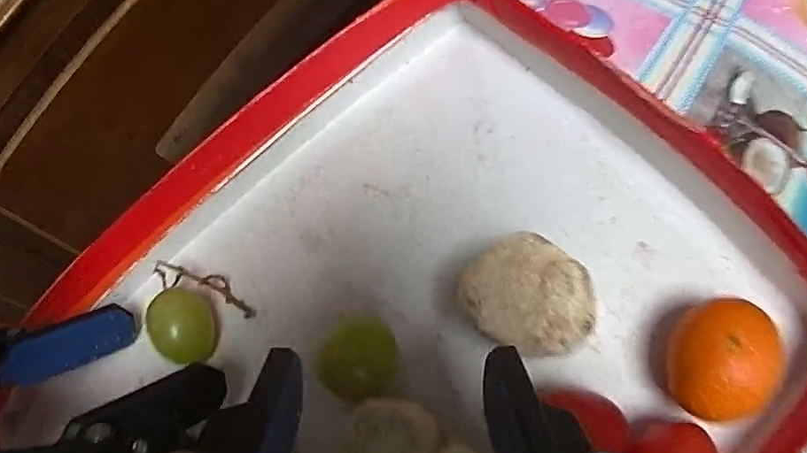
If arms enter from the left and right edges of the photo and the nearer arm always does the grasp, should the left arm take the green tomato at 181,325?
Yes.

If the green tomato at 181,325 and the beige chunk at 525,293 were both pushed rightward across the camera's view, which of the green tomato at 181,325 or the beige chunk at 525,293 would be in the lead?
The beige chunk.

